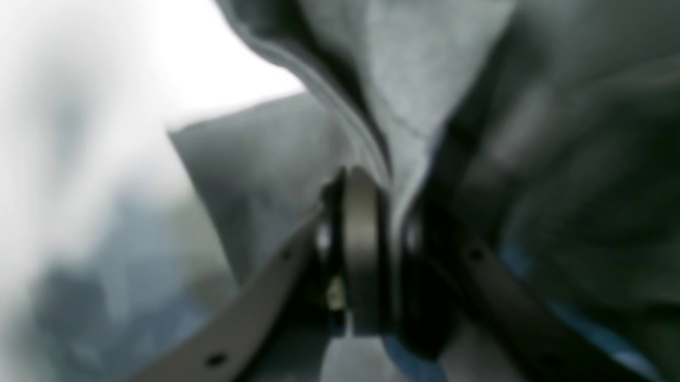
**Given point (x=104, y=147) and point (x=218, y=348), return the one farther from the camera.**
Point (x=104, y=147)

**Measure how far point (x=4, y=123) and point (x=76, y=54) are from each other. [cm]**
5.7 cm

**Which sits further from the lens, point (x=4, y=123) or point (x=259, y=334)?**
Point (x=4, y=123)

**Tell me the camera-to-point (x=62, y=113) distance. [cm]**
21.2 cm

